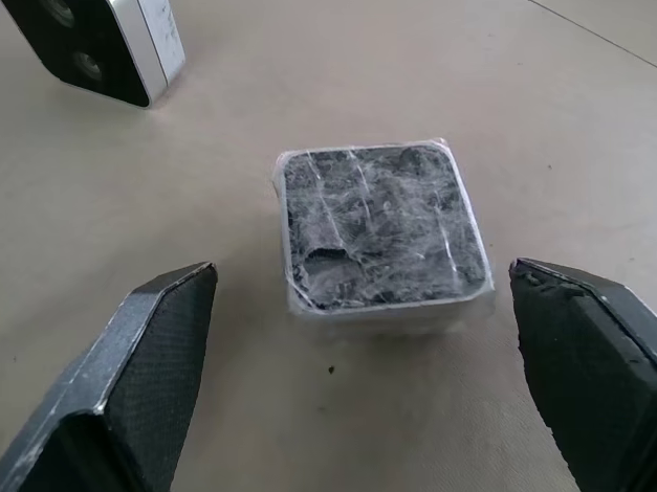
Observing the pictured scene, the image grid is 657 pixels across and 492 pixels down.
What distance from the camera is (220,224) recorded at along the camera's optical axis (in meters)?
0.12

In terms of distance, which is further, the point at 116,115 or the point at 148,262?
the point at 116,115

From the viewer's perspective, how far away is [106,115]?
136 millimetres

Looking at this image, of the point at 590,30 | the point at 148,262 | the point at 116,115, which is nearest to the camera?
the point at 148,262

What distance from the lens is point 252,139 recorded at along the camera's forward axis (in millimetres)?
134

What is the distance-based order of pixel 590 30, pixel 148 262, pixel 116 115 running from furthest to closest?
pixel 590 30, pixel 116 115, pixel 148 262

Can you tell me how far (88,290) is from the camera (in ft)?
0.34

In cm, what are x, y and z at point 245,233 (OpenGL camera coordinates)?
(-2.3, 0.3, -11.5)

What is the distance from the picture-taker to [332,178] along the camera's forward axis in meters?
0.10

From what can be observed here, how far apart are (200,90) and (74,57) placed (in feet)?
0.13

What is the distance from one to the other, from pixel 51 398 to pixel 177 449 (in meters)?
0.03

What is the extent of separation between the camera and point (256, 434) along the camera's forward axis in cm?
8.8

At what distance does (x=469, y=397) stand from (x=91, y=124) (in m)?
0.14

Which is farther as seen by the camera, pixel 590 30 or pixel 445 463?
pixel 590 30

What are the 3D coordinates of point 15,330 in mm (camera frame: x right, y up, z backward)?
(-76, -21, -99)

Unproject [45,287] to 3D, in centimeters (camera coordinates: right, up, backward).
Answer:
(-7.3, -1.1, -10.5)

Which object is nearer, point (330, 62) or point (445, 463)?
point (445, 463)

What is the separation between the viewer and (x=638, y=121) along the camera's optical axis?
145 millimetres

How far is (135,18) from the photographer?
116mm

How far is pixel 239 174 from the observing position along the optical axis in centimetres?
12.6

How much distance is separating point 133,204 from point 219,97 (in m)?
0.05

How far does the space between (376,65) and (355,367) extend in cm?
11.3

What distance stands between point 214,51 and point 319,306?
119mm
